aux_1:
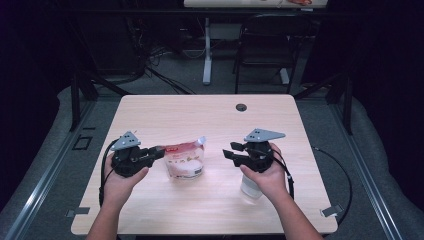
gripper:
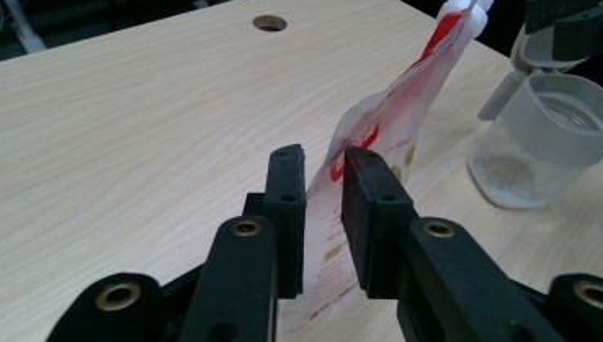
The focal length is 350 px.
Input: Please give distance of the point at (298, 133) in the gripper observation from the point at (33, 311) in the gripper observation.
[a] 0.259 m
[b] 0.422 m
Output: a
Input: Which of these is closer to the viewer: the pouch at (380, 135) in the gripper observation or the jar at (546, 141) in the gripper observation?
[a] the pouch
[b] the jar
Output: a
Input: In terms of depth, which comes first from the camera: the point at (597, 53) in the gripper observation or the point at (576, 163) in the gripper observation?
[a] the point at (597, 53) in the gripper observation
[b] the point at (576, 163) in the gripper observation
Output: a
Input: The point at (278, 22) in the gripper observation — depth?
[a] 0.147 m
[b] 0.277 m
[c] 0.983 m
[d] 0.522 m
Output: d
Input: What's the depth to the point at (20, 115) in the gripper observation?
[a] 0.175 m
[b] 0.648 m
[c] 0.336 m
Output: c
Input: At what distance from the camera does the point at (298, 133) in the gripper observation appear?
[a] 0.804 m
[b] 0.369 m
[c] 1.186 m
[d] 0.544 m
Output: b
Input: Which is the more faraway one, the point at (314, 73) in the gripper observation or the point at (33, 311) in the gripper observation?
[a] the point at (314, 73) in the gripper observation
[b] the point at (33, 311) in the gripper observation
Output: a
